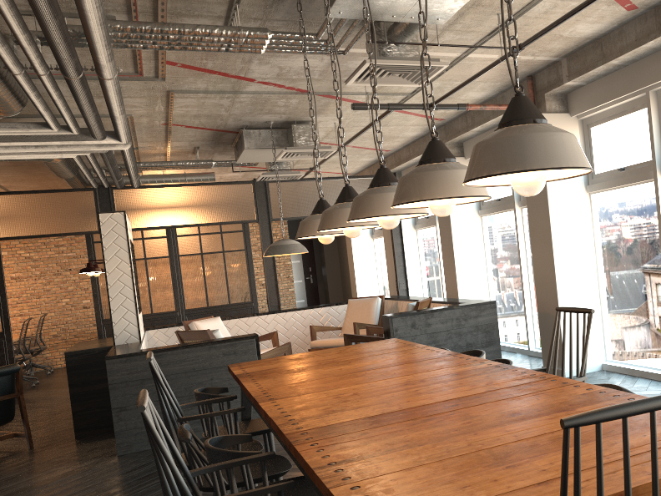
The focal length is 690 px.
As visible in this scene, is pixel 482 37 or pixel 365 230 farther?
pixel 365 230

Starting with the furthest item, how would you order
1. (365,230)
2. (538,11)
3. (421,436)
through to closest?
1. (365,230)
2. (538,11)
3. (421,436)

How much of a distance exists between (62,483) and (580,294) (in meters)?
4.61

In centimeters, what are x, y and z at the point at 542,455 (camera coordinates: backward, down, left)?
(-182, 57, -56)

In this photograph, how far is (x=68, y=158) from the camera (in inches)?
344

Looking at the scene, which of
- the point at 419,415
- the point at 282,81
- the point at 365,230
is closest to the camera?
the point at 419,415

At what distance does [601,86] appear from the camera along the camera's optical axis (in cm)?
619

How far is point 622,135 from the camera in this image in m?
6.23

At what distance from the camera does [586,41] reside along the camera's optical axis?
5.78 m

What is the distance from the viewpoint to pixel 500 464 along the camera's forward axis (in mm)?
1814

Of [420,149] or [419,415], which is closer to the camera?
[419,415]

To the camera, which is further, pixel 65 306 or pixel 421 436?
pixel 65 306

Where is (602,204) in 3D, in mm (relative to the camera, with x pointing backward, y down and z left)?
(-6628, -450, -2681)

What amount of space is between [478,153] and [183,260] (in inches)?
404

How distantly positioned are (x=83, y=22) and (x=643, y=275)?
15.5 feet

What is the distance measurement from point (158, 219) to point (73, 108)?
3.22 metres

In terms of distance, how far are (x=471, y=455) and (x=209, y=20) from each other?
4.02 m

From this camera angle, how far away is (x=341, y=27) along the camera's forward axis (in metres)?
4.66

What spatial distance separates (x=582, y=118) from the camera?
6.78 m

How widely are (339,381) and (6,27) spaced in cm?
333

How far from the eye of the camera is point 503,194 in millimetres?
8868

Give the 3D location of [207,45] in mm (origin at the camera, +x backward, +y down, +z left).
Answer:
(-4990, -1314, 757)

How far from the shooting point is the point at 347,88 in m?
7.15
